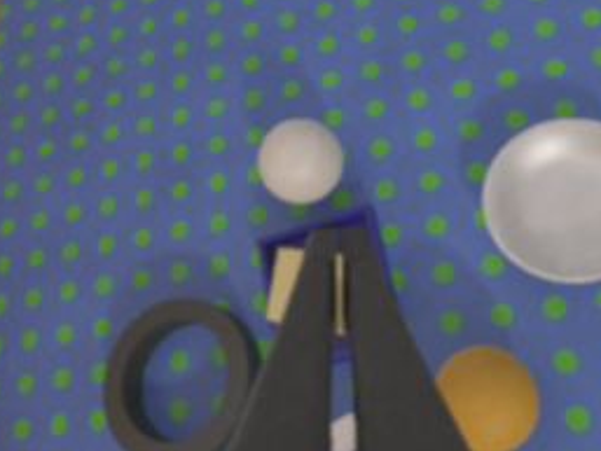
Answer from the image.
**If I'm looking through this camera, how far away is the bowl at (574, 199) (cm)? No need to be exact. Reply in plain English.**
It's about 44 centimeters away.

**Is the ball at (489, 398) nearer than 16 centimeters to the camera or not? Answer yes or no.**
No.

**Range to the spot at (370, 209) (cm)? No need to be exact. Reply in plain English.**
Approximately 47 centimeters.

**Guess how far the spot at (24, 29) is from the lens. [cm] No need to be exact. Reply in plain English.**
I'd say 66 centimeters.

**Give me the depth of the spot at (97, 192). [cm] No need to be exact. Reply in plain English.**
Roughly 58 centimeters from the viewpoint.

